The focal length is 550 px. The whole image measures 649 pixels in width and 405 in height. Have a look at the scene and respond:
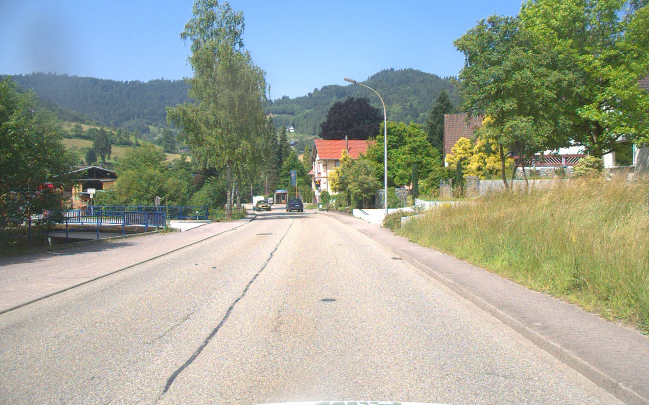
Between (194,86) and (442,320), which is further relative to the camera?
(194,86)

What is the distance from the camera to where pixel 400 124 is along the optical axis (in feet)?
190

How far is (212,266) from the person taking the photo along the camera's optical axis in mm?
13125

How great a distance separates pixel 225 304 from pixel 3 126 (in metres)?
13.7

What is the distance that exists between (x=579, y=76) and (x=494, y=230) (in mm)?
13601

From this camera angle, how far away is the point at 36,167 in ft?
66.8

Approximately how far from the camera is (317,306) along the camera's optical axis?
314 inches

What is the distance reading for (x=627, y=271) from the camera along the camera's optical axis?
6935 millimetres

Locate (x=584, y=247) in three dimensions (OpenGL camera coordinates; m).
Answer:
(3.71, -0.66, -7.94)

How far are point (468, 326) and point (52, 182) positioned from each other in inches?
732

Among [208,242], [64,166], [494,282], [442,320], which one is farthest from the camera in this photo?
[208,242]

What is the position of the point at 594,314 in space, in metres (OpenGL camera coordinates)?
(3.26, -1.35, -6.73)

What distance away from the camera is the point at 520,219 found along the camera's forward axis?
13755 mm

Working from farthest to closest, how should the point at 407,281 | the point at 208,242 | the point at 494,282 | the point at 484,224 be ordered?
the point at 208,242, the point at 484,224, the point at 407,281, the point at 494,282

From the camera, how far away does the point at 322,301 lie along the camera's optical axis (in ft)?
27.7

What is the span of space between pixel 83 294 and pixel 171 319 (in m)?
3.40

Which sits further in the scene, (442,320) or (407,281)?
(407,281)

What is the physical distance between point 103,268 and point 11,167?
23.0 ft

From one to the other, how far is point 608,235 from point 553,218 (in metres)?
3.34

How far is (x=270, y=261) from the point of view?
45.6 ft

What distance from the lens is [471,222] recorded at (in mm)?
14876

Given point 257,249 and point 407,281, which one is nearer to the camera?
point 407,281

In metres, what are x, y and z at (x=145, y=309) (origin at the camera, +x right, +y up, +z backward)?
(-2.72, -1.55, -8.06)
